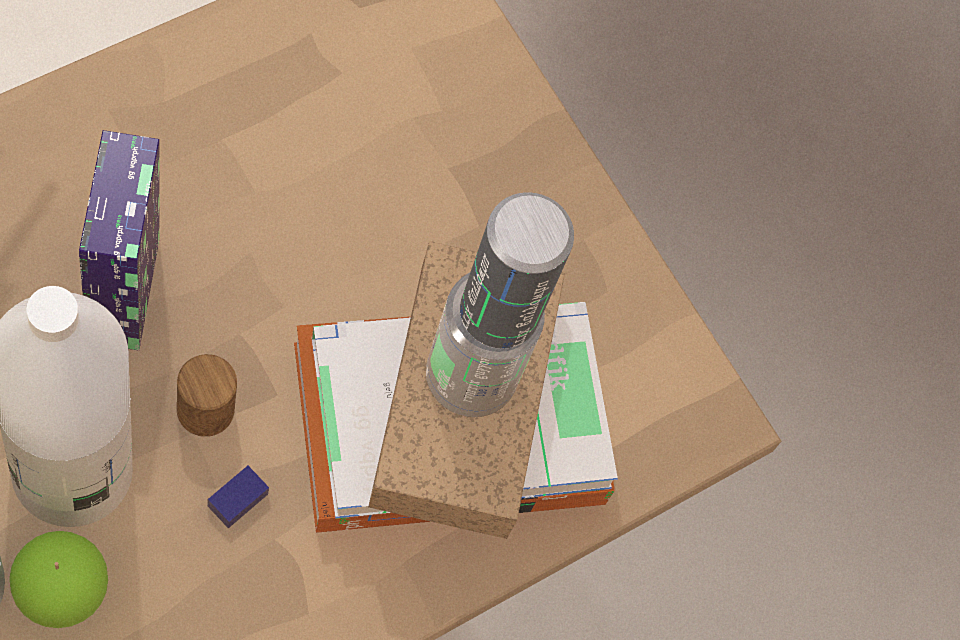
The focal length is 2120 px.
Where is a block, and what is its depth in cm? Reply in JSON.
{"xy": [238, 496], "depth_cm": 154.1}
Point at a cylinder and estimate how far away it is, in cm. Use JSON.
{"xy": [206, 395], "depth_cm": 151.9}
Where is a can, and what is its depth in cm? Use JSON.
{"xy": [516, 269], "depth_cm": 126.1}
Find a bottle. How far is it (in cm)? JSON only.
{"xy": [65, 407], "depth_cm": 131.3}
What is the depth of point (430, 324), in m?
1.513
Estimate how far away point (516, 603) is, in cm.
229.6
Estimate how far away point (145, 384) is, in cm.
158.1
